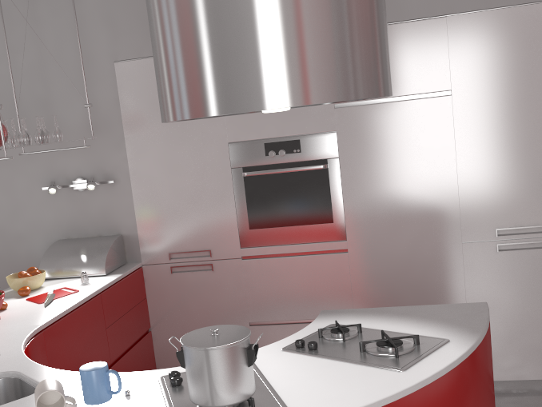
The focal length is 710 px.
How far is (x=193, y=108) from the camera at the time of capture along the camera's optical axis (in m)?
1.76

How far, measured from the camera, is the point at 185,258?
4060 millimetres

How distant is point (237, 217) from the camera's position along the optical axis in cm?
397

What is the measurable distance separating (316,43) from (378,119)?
2129 mm

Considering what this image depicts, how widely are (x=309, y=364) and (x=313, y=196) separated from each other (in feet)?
5.96

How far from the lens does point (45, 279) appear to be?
3.91 meters

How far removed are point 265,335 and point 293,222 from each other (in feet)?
2.22

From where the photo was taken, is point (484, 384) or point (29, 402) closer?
point (29, 402)

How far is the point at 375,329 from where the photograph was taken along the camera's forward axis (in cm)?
241

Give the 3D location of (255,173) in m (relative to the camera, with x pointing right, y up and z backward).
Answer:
(-0.09, 0.16, -3.88)

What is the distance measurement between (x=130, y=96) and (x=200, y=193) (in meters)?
0.67

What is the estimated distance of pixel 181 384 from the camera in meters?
2.08

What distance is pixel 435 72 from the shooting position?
368 centimetres

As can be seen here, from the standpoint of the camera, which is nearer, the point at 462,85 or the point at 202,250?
the point at 462,85

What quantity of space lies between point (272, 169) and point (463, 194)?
1.01 meters

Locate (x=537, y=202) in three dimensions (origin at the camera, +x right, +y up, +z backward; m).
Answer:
(1.36, 0.00, -3.68)

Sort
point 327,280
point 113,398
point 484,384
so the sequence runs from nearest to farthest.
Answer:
point 113,398
point 484,384
point 327,280

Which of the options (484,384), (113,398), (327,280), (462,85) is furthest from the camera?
(327,280)

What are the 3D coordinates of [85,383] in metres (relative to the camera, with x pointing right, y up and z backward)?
(-0.51, -0.50, -1.94)

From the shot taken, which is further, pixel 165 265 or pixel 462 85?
pixel 165 265

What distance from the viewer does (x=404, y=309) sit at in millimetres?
2623

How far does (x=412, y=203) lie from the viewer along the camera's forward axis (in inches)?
149

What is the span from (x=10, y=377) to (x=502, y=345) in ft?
8.44
